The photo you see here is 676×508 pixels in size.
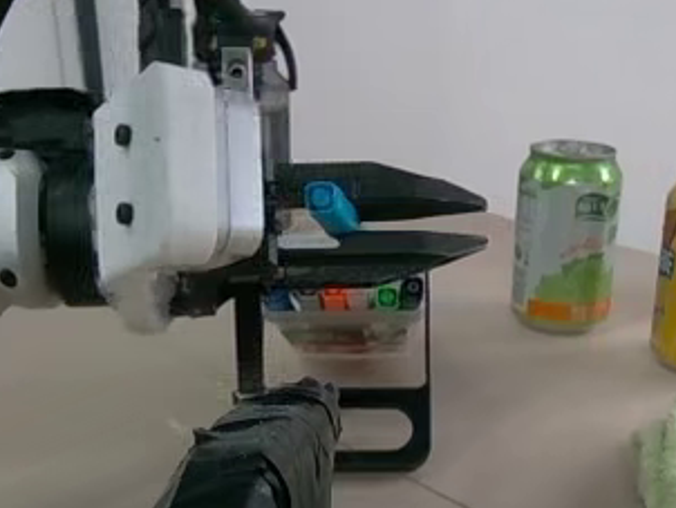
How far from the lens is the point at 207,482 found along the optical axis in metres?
0.070

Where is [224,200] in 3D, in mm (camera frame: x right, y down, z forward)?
(-31, -14, 253)

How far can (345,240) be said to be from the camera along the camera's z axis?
0.317 m

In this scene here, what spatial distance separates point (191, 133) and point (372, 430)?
0.673ft

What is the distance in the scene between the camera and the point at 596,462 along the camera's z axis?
1.259ft

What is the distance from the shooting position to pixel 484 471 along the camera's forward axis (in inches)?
14.97

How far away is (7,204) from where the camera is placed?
27.1 centimetres

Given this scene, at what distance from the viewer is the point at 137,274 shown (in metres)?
0.260

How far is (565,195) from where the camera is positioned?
48.3 centimetres

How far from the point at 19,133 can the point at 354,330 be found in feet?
0.577

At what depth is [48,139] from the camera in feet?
0.940

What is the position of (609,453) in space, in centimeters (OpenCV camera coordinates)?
(12.5, 9.2, 39.3)

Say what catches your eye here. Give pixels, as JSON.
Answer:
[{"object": "pen holder", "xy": [350, 388]}]

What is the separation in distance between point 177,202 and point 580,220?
300 millimetres

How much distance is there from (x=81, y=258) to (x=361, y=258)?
93 mm
